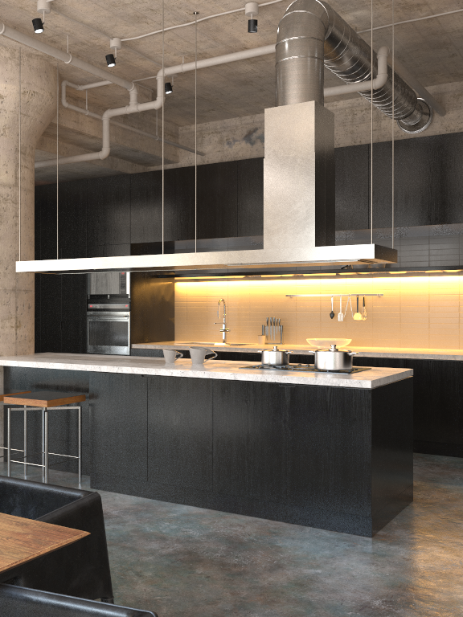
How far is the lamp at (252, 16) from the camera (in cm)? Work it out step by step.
Opposite edges: (251, 2), (251, 33)
Real size ≈ 24.7 cm
Size in pixels = 33 - 2 = 31 px
Focal length ≈ 710 px
Depth = focal length × real size / size in pixels = 710 × 24.7 / 31 = 565.7 cm
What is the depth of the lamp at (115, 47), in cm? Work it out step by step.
Opposite edges: (117, 37), (109, 67)
Real size ≈ 27.6 cm
Size in pixels = √((117 - 109)² + (67 - 37)²) = 31 px
Depth = focal length × real size / size in pixels = 710 × 27.6 / 31 = 632.1 cm
